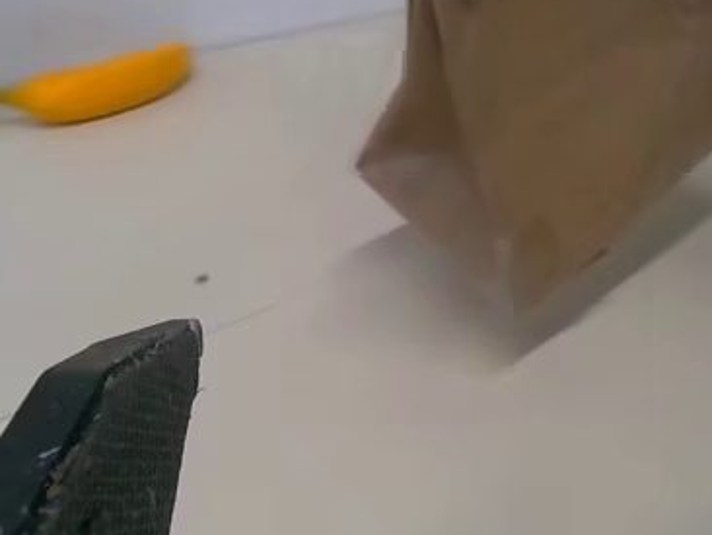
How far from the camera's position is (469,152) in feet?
0.88

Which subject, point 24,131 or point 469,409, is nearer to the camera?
point 469,409

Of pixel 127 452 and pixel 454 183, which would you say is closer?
pixel 127 452

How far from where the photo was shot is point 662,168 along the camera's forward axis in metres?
0.31

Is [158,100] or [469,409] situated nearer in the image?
[469,409]

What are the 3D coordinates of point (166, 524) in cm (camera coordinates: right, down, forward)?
(-2.2, 2.9, 8.9)

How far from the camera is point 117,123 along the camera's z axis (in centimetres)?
58.8

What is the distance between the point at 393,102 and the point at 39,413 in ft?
0.76

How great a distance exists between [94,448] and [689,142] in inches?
12.05

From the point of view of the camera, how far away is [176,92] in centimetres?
64.6

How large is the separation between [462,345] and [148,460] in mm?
251

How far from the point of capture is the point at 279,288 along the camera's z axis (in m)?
0.37

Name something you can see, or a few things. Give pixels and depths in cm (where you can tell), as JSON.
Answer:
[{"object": "brown paper bag", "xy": [602, 94], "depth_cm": 28.5}, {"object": "banana", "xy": [94, 84]}]

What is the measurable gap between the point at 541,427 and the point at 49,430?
236mm

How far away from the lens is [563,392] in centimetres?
29.7

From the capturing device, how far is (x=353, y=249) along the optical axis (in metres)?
0.40

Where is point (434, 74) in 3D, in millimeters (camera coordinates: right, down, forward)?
(27, -67, 265)

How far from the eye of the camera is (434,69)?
10.38 inches
